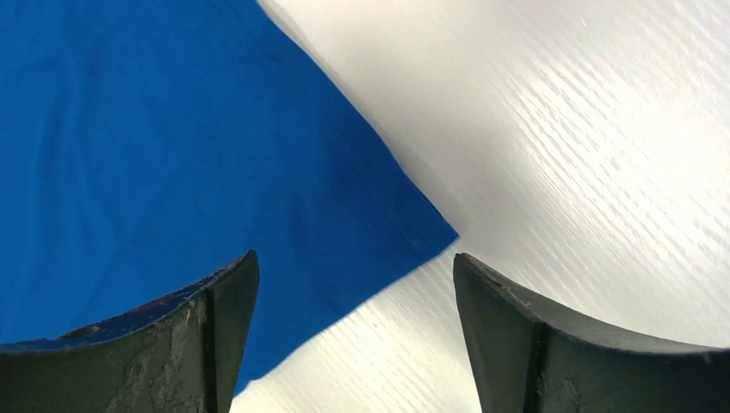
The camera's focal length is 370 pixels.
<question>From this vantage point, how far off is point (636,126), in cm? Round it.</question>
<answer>13</answer>
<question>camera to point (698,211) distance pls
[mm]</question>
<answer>131</answer>
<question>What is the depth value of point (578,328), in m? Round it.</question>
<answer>0.08</answer>
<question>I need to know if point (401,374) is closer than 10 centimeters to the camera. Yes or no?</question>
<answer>No</answer>
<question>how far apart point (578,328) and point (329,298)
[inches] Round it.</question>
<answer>5</answer>
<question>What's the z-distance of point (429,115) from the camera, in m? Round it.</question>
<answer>0.16</answer>
